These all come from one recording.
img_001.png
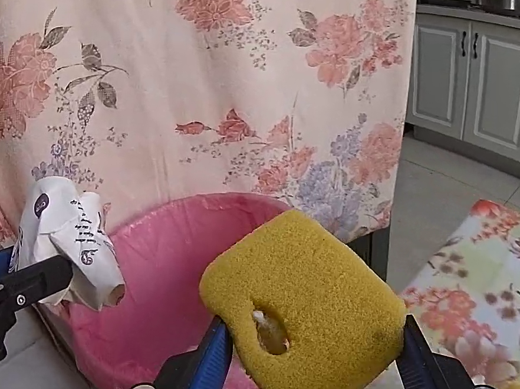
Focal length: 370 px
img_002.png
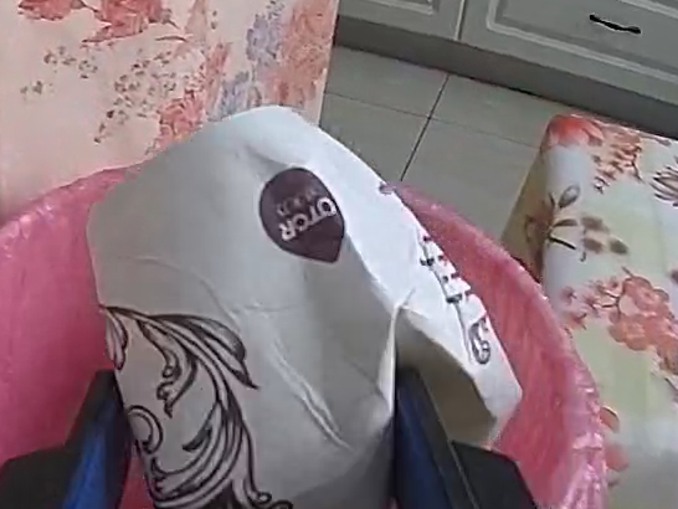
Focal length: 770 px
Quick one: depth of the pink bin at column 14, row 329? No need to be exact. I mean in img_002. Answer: Its depth is about 12 in.
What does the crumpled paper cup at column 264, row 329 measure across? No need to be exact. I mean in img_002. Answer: Best guess: 2 in.
